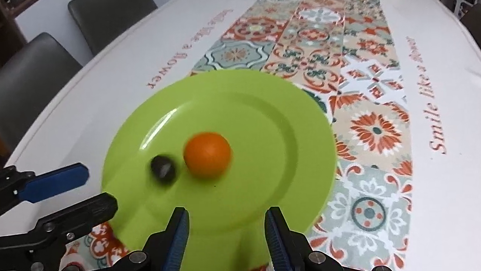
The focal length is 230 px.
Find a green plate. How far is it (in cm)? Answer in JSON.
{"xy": [279, 134], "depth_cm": 21.1}
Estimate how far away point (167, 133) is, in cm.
24.0
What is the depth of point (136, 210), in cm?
18.6
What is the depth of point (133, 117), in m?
0.245
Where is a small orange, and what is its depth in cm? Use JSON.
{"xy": [207, 151], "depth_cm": 18.3}
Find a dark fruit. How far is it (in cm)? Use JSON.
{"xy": [161, 165], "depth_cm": 19.2}
